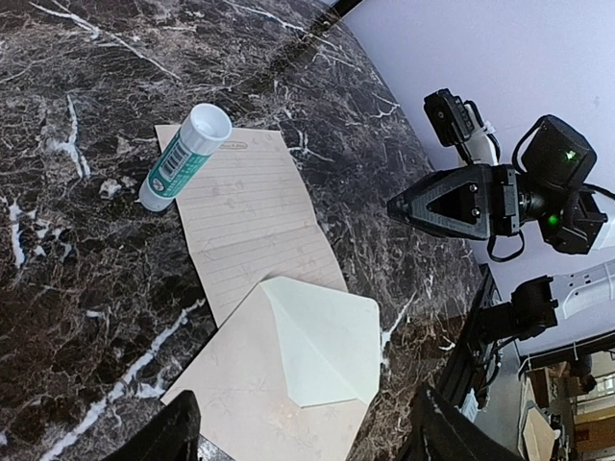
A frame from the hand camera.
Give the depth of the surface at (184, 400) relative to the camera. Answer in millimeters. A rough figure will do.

About 83 mm.

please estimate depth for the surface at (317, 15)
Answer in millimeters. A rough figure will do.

Roughly 556 mm from the viewpoint.

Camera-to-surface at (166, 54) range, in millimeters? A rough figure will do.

I'd estimate 263 mm.

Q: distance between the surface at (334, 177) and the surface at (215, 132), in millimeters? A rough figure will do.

Around 231 mm.

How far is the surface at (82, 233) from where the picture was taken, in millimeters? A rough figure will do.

Approximately 169 mm.

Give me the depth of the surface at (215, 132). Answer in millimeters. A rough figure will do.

It's roughly 153 mm from the lens.

